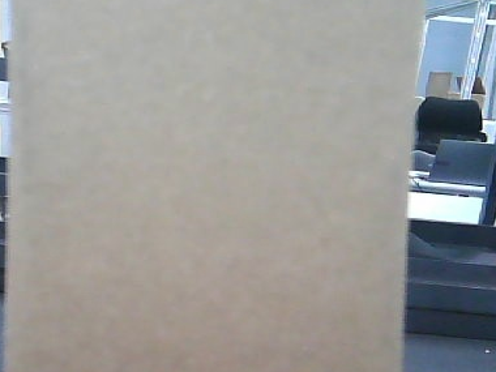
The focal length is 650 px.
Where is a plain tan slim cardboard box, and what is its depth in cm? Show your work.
Position in the image: (212, 249)
Opposite edges: (6, 297), (404, 305)
Apparent span = √((404 - 6)² + (305 - 297)²) = 398 px
True span ≈ 5.4 cm
Distance = focal length · true span / apparent span = 650 · 5.4 / 398 = 8.8 cm
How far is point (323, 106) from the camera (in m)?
0.085
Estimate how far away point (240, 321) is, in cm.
8.6
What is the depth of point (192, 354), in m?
0.086
